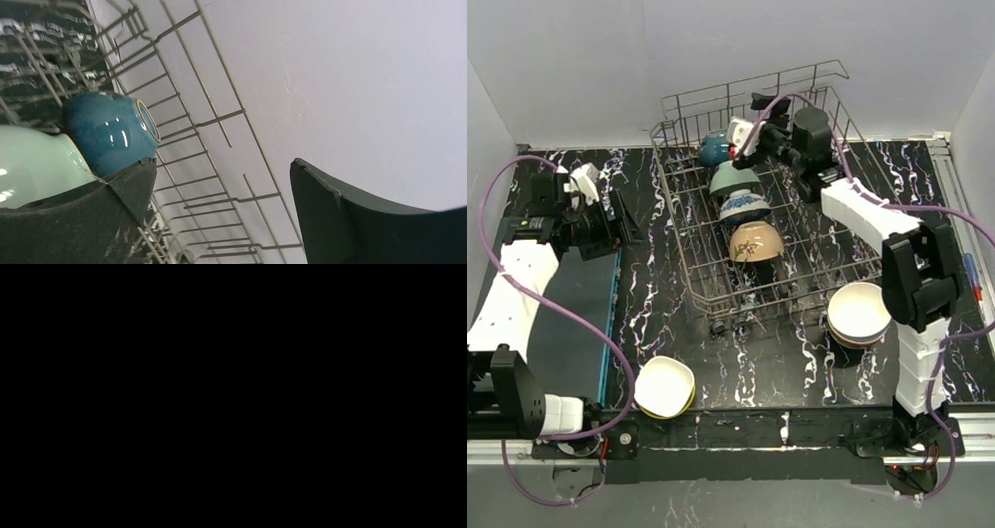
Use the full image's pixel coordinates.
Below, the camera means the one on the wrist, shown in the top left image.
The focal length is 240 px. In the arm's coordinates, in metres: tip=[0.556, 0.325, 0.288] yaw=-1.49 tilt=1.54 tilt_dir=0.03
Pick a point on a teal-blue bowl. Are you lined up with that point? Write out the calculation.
Teal-blue bowl: pixel (110, 132)
Spot straight below the gripper: (14, 226)
Error right in the picture ~ 0.004 m
Error up in the picture ~ 0.083 m
Picture right, in the arm's axes = (cos(yaw), sin(yaw)) = (cos(-1.49), sin(-1.49)) = (0.081, -0.997)
Picture up, in the arm's axes = (-sin(yaw), cos(yaw)) = (0.997, 0.081)
Move = error right * picture right + error up * picture up = 0.004 * (0.081, -0.997) + 0.083 * (0.997, 0.081) = (0.083, 0.003) m
New position = tip + move = (0.556, 0.325) + (0.083, 0.003) = (0.639, 0.328) m
Distance to move = sqrt(0.083**2 + 0.003**2) = 0.083 m
Lined up (within 0.02 m)? 0.083 >= 0.02, so no
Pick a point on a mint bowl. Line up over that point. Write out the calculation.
Mint bowl: pixel (33, 165)
Spot straight below the gripper: (14, 226)
Error right in the picture ~ -0.050 m, ignoring height (the point only appears right of the landing spot because of the viewpoint)
Error up in the picture ~ 0.011 m
Picture right, in the arm's axes = (cos(yaw), sin(yaw)) = (cos(-1.49), sin(-1.49)) = (0.081, -0.997)
Picture up, in the arm's axes = (-sin(yaw), cos(yaw)) = (0.997, 0.081)
Move = error right * picture right + error up * picture up = -0.050 * (0.081, -0.997) + 0.011 * (0.997, 0.081) = (0.007, 0.051) m
New position = tip + move = (0.556, 0.325) + (0.007, 0.051) = (0.563, 0.376) m
Distance to move = sqrt(0.007**2 + 0.051**2) = 0.051 m
Lined up to begin with (within 0.02 m)? 0.051 >= 0.02, so no
